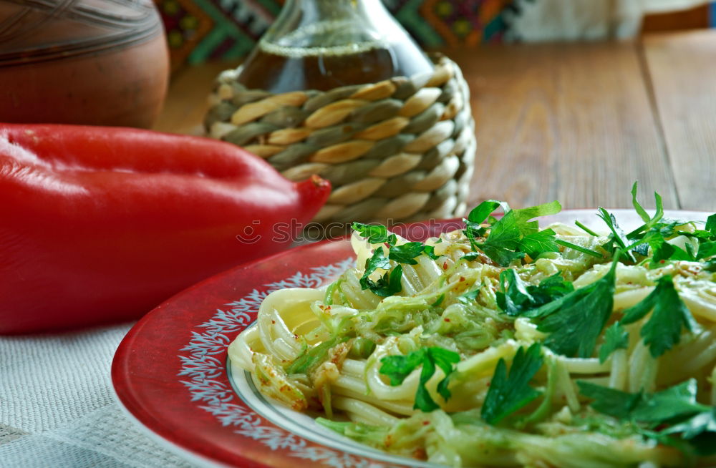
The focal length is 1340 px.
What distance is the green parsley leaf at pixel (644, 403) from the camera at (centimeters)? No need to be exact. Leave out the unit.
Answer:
39
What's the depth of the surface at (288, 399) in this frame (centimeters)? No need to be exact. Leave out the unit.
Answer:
43
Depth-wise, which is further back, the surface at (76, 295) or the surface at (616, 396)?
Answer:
surface at (76, 295)
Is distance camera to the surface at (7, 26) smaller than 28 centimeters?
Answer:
no
